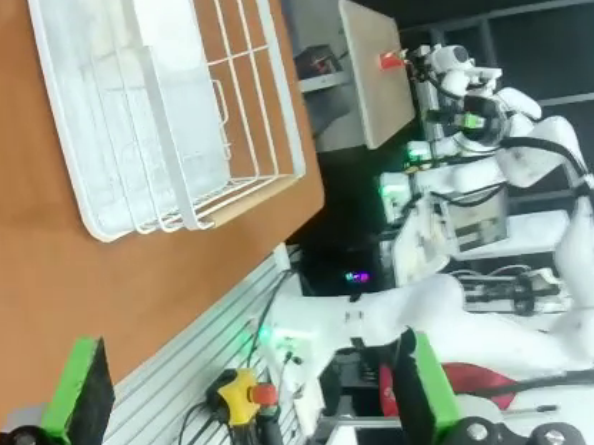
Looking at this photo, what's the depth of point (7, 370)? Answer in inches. 15.5 in
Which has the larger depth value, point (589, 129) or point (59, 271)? point (589, 129)
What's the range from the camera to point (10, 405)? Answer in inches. 15.4 in
